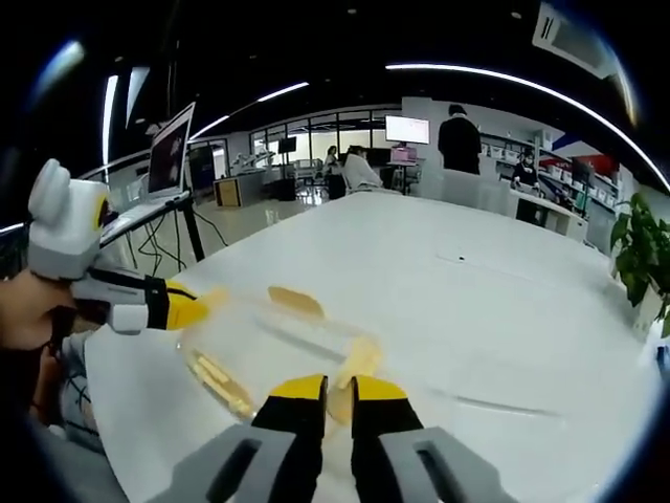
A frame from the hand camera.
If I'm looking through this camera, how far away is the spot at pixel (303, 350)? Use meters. 0.22 meters
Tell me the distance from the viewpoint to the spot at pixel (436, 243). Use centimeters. 46 centimeters
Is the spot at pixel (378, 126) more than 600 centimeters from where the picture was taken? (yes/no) no
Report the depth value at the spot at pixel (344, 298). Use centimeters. 30 centimeters
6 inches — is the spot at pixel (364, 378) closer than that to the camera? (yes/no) yes
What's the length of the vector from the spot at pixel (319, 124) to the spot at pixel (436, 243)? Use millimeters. 5874 millimeters
